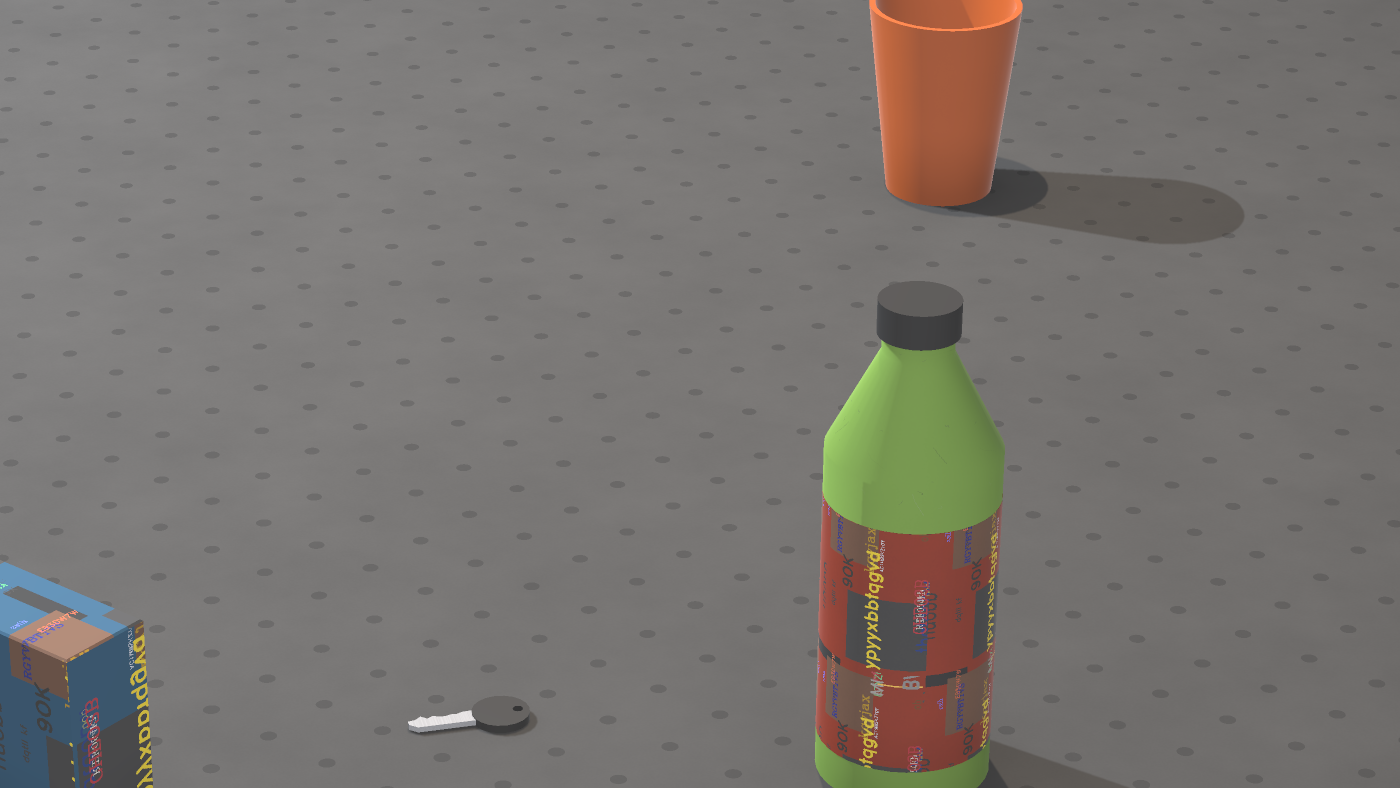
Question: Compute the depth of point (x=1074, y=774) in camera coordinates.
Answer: 1.43 metres.

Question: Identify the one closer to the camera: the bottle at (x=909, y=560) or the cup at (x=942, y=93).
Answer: The bottle.

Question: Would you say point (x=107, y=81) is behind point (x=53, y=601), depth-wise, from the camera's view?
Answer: Yes.

